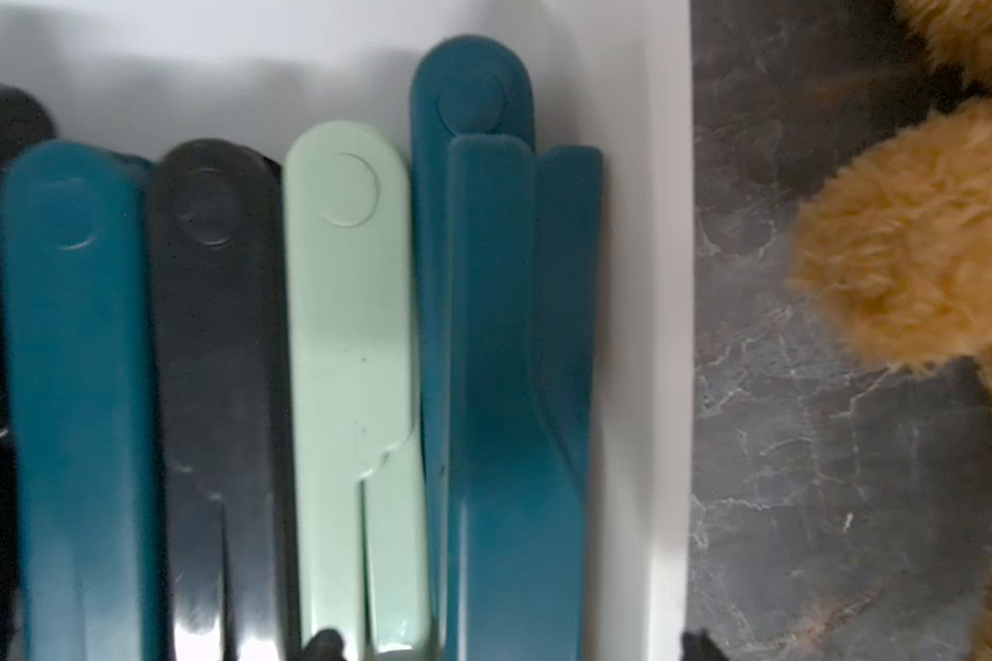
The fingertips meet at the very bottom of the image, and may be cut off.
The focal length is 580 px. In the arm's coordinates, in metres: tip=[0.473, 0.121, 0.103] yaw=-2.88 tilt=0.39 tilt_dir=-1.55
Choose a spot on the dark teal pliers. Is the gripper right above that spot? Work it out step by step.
Dark teal pliers: pixel (510, 439)
Going straight down, the gripper lands at: (510, 567)
Offset right in the image ≈ 0.000 m
Offset up in the image ≈ 0.027 m
Image right, in the arm's axes = (cos(yaw), sin(yaw)) = (cos(-2.88), sin(-2.88)) = (-0.966, -0.259)
Image up, in the arm's axes = (-sin(yaw), cos(yaw)) = (0.259, -0.966)
Move = offset right × image right + offset up × image up = 0.000 × (-0.966, -0.259) + 0.027 × (0.259, -0.966) = (0.007, -0.026) m
Goal = tip + move = (0.473, 0.121) + (0.007, -0.026) = (0.480, 0.095) m
Distance to move = √(0.007² + (-0.026)²) = 0.027 m
Lined up (within 0.02 m)? 0.027 ≥ 0.02, so no
